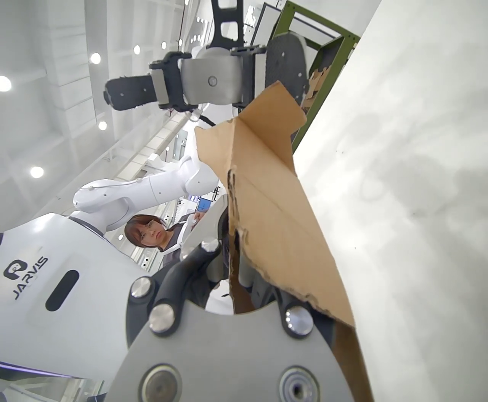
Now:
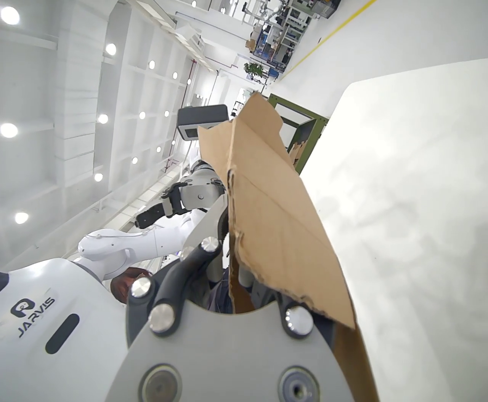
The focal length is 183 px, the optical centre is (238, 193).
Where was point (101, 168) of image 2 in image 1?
[104, 116]
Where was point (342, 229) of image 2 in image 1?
[373, 177]
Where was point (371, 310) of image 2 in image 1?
[401, 277]
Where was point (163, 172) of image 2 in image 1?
[168, 116]
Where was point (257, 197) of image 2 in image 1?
moved
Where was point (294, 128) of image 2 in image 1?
[315, 51]
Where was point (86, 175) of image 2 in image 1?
[90, 124]
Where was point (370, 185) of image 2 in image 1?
[422, 118]
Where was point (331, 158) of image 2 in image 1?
[365, 83]
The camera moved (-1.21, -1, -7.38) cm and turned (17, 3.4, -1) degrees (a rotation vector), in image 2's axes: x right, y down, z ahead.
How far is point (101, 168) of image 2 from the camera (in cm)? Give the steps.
Same point in image 1: (104, 116)
Lens distortion: small
Without the rotation = (104, 116) rotated by (-17, -3.4, 1) degrees = (99, 170)
Disparity in x = 99 - 101 = -2 px, too small to triangulate
Depth by eye: about 483.7 cm
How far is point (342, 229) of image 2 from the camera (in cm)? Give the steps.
Same point in image 1: (373, 177)
Lens distortion: too large to triangulate
Depth by eye: about 36.4 cm
